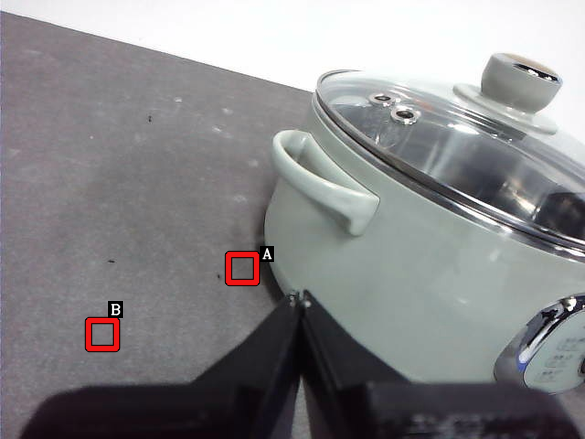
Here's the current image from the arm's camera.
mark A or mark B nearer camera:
mark B
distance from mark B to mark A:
108 millimeters
